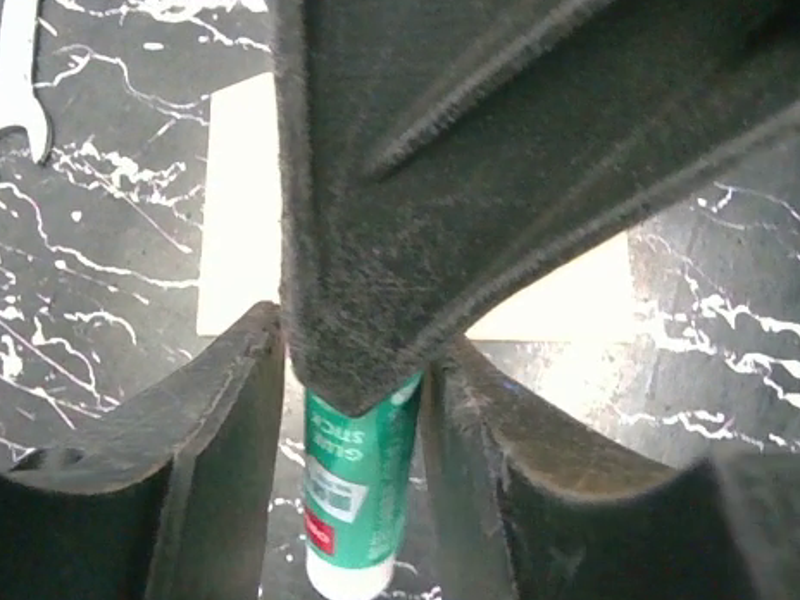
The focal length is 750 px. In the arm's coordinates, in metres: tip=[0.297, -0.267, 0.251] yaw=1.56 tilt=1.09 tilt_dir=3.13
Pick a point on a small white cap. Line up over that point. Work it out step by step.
Small white cap: at (349, 585)
Spot straight below the gripper: (346, 318)
Offset right in the picture ≈ 0.001 m
Offset up in the picture ≈ -0.051 m
Picture right, in the arm's axes = (cos(yaw), sin(yaw)) = (cos(1.56), sin(1.56)) = (0.011, 1.000)
Picture up, in the arm's axes = (-sin(yaw), cos(yaw)) = (-1.000, 0.011)
Move = offset right × picture right + offset up × picture up = 0.001 × (0.011, 1.000) + (-0.051) × (-1.000, 0.011) = (0.051, 0.000) m
Goal = tip + move = (0.297, -0.267) + (0.051, 0.000) = (0.348, -0.267) m
Distance to move = √(0.051² + 0.000²) = 0.051 m
Lined up before moving (within 0.02 m)? 0.051 ≥ 0.02, so no
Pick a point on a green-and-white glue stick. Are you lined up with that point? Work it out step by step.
Green-and-white glue stick: at (359, 447)
Spot straight below the gripper: (346, 318)
Offset right in the picture ≈ 0.002 m
Offset up in the picture ≈ -0.023 m
Picture right, in the arm's axes = (cos(yaw), sin(yaw)) = (cos(1.56), sin(1.56)) = (0.011, 1.000)
Picture up, in the arm's axes = (-sin(yaw), cos(yaw)) = (-1.000, 0.011)
Move = offset right × picture right + offset up × picture up = 0.002 × (0.011, 1.000) + (-0.023) × (-1.000, 0.011) = (0.023, 0.002) m
Goal = tip + move = (0.297, -0.267) + (0.023, 0.002) = (0.320, -0.265) m
Distance to move = √(0.023² + 0.002²) = 0.023 m
Lined up (within 0.02 m)? 0.023 ≥ 0.02, so no
